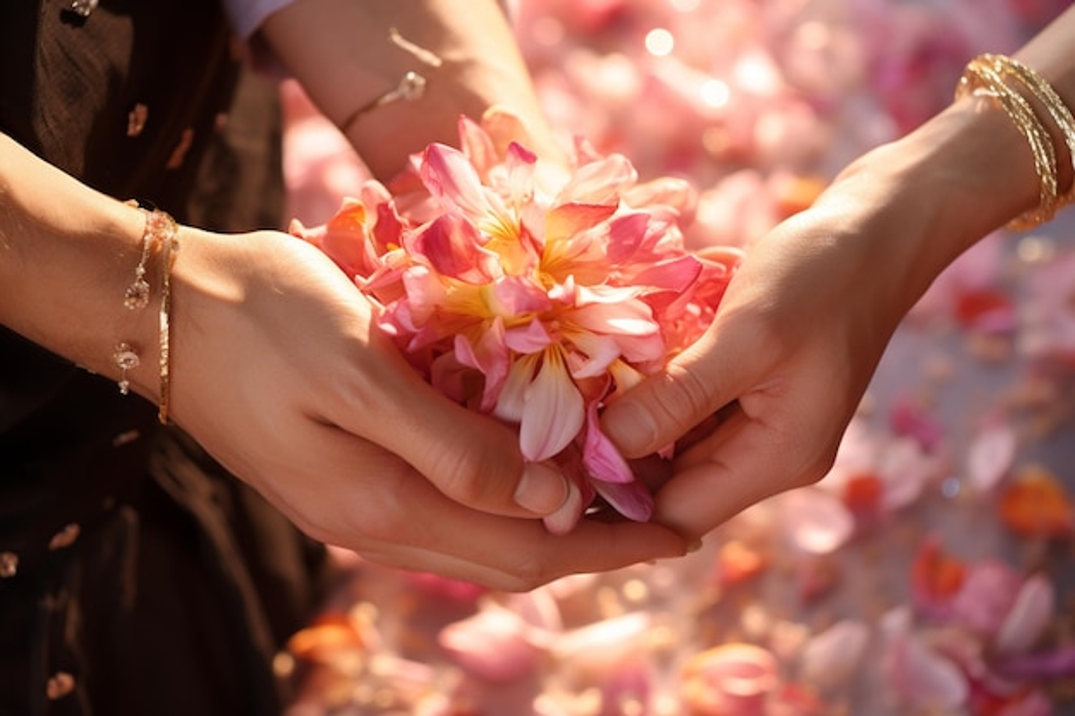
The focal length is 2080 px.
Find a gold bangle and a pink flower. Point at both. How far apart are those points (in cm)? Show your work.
Gold bangle: pixel (165, 320), depth: about 56.9 cm
Pink flower: pixel (533, 287), depth: about 53.7 cm
Gap in the image plane: about 10.1 cm
Depth gap = 56.9 - 53.7 = 3.2 cm
Straight-line distance = sqrt(gap in the image plane^2 + depth gap^2) = sqrt(10.1^2 + 3.2^2) = 10.6 cm
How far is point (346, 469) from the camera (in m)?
0.576
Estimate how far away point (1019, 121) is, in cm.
64.5
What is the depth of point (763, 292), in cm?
58.9
